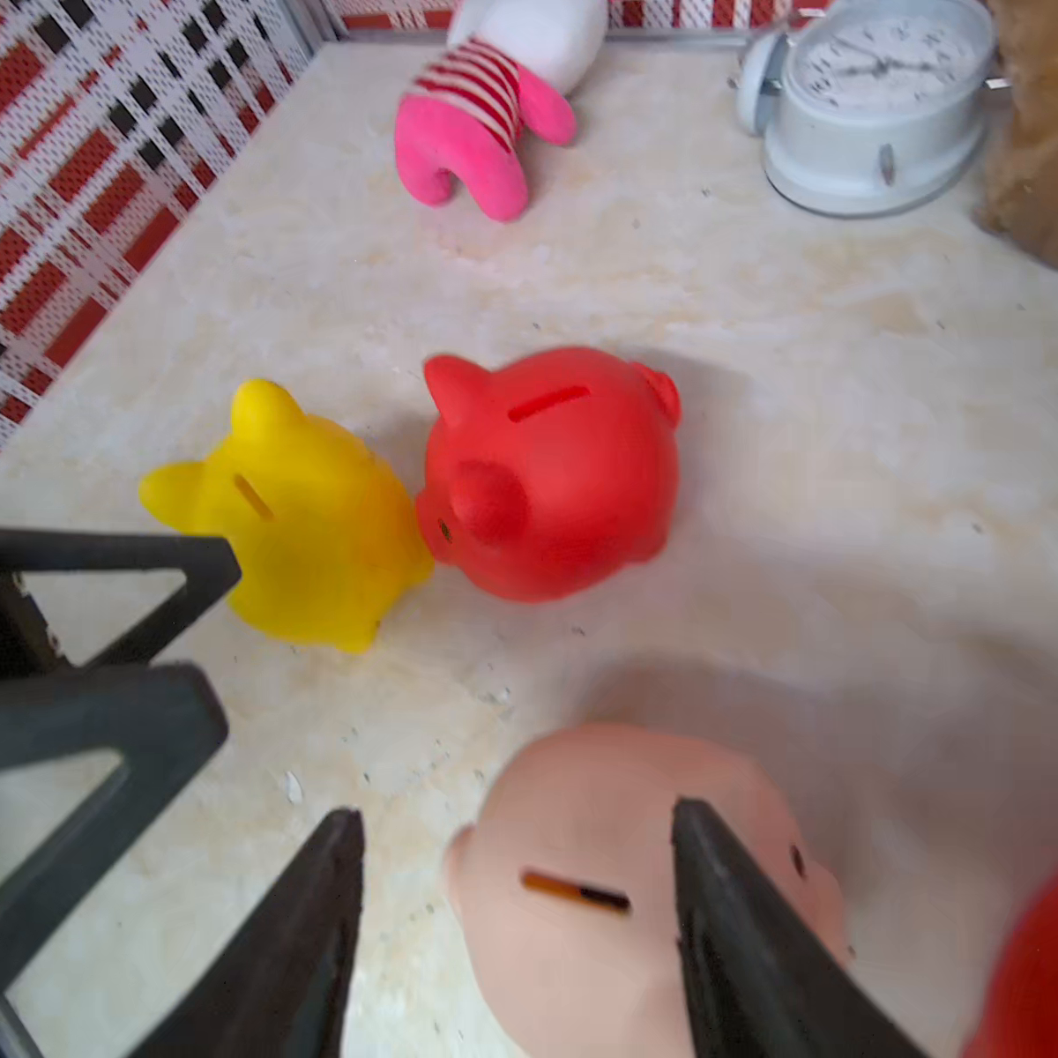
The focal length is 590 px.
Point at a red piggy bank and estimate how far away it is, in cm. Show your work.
Pixel: (548, 465)
Edges: (426, 470), (678, 477)
Span in pixels = sqrt((678 - 426)^2 + (477 - 470)^2) = 252 px
Actual span: about 10.8 cm
Depth = focal length * actual span / span in pixels = 590 * 10.8 / 252 = 25.3 cm
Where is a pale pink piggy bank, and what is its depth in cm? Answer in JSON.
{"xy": [561, 875], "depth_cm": 17.2}
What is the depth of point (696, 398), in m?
0.334
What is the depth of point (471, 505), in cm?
22.5
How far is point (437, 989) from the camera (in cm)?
25.2
